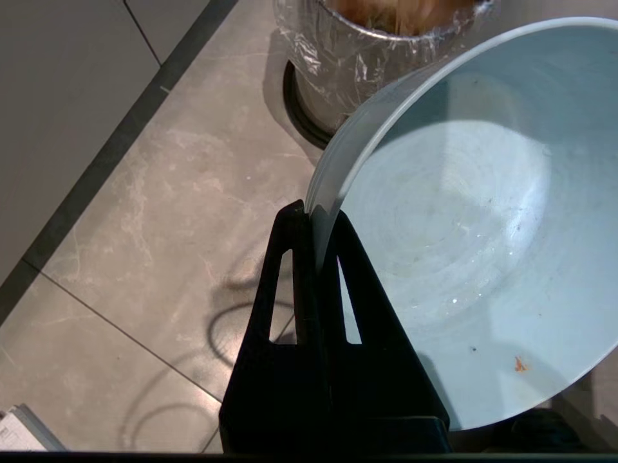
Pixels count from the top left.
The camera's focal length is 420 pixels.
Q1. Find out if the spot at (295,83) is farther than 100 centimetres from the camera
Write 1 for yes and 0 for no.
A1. 0

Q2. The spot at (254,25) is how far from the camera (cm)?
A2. 71.0

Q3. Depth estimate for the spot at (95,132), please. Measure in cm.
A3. 53.3

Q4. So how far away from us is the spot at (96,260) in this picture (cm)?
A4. 65.3

